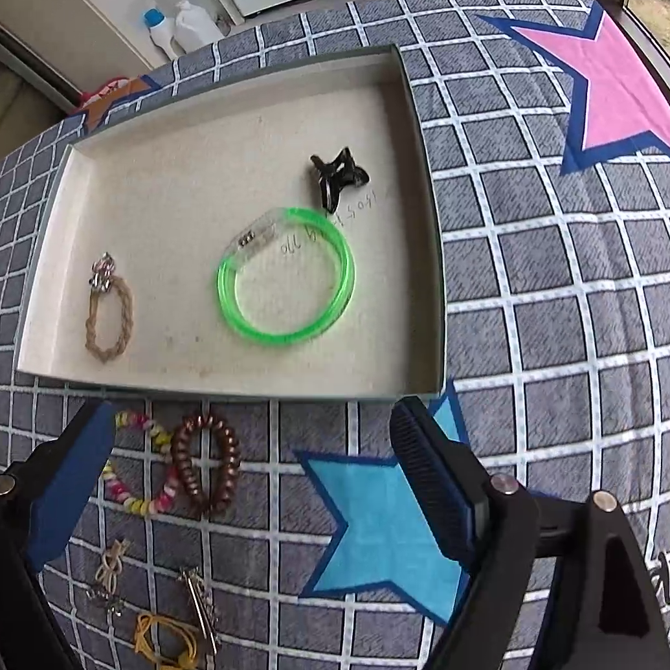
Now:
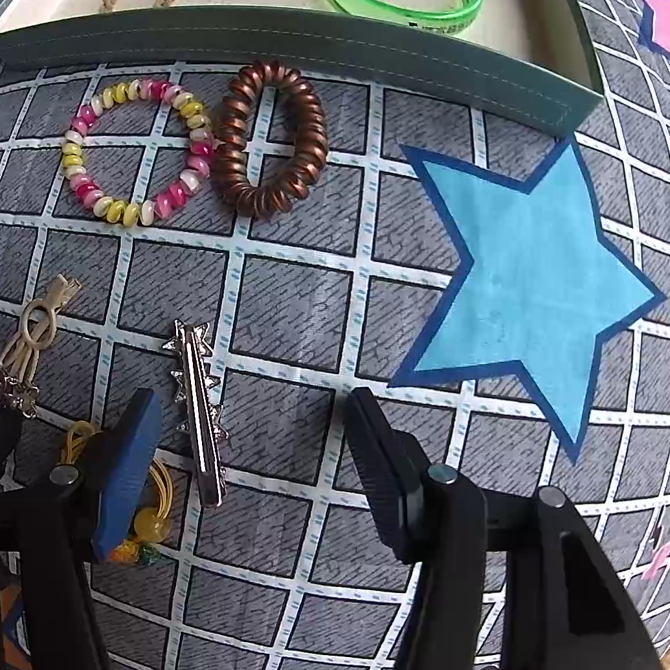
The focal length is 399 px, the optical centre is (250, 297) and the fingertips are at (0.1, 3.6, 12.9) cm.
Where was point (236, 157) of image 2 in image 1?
[191, 480]
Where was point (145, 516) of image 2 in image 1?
[184, 657]
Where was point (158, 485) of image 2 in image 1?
[186, 642]
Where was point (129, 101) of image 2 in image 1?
[127, 426]
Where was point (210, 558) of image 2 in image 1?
out of view
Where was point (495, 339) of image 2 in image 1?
[367, 569]
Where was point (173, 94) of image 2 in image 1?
[149, 427]
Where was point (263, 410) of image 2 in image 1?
[234, 608]
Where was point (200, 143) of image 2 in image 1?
[171, 466]
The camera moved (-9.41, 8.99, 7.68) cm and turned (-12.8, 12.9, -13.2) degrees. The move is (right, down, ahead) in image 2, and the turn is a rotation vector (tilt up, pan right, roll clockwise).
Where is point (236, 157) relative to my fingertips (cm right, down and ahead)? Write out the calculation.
In image 1: (191, 480)
Lens distortion: too large to triangulate
Depth by eye ~ 13.2 cm
Right of the camera ~ -0.5 cm
Down from the camera ~ -4.8 cm
Offset = (right, down, depth) - fingertips = (-0.5, -4.8, 13.2) - (0.1, 3.6, 12.9) = (-0.6, -8.4, 0.3) cm
Would closing now pinch that exact spot? no
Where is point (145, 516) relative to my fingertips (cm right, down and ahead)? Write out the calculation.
In image 1: (184, 657)
Lens distortion: too large to triangulate
Depth by eye ~ 12.2 cm
Right of the camera ~ -3.7 cm
Down from the camera ~ 7.7 cm
Offset = (right, down, depth) - fingertips = (-3.7, 7.7, 12.2) - (0.1, 3.6, 12.9) = (-3.8, 4.1, -0.7) cm
Would closing now pinch that exact spot? no
